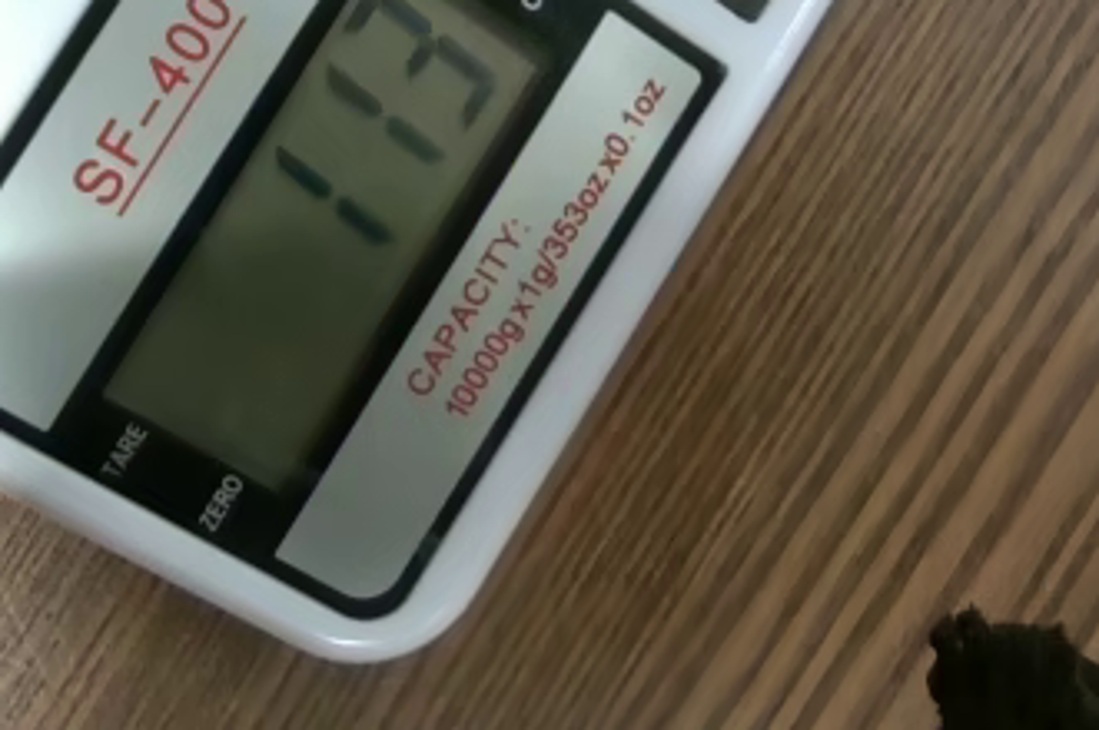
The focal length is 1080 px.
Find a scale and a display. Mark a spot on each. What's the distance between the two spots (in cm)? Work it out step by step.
Scale: pixel (167, 124), depth ≈ 10.1 cm
Display: pixel (403, 104), depth ≈ 10.5 cm
Gap in the image plane ≈ 2.2 cm
Depth gap = 10.5 - 10.1 = 0.4 cm
Total distance = √(gap in the image plane² + depth gap²) = √(2.2² + 0.4²) = 2.2 cm
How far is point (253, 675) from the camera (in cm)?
12.4
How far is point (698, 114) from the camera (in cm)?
11.0
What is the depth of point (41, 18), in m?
0.098
